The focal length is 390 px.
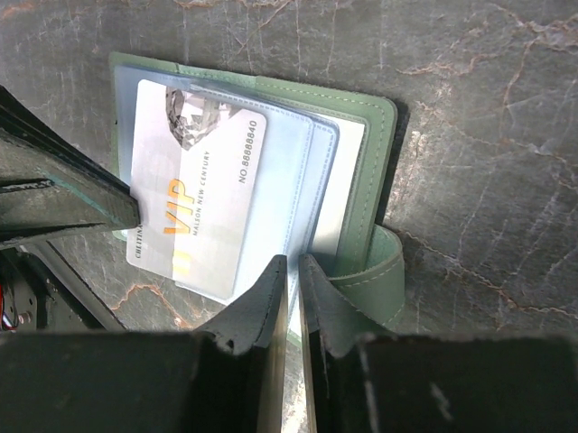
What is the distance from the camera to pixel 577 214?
3.91 inches

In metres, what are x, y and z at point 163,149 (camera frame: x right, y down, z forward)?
(-0.052, -0.028, 0.163)

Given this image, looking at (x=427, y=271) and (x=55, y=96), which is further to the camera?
(x=55, y=96)

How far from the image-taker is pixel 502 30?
102mm

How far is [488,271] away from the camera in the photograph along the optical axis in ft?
0.379

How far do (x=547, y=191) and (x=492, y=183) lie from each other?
0.045 ft

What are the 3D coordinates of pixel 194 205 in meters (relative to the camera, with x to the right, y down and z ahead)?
(-0.039, -0.005, 0.164)

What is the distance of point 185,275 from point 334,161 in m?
0.091

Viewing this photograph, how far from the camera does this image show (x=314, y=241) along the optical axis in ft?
0.474

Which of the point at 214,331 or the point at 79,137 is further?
the point at 79,137

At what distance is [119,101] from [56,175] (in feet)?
0.208

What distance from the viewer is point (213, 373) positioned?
1.51 inches

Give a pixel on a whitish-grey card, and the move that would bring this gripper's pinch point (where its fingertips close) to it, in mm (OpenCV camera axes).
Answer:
(195, 194), offset (-41, -27, 13)

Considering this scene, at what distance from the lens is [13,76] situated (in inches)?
11.74

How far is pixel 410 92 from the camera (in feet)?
0.394

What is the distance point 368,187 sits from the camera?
12.9 cm

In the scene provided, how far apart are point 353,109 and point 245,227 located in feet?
0.208

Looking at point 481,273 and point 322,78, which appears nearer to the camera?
point 481,273
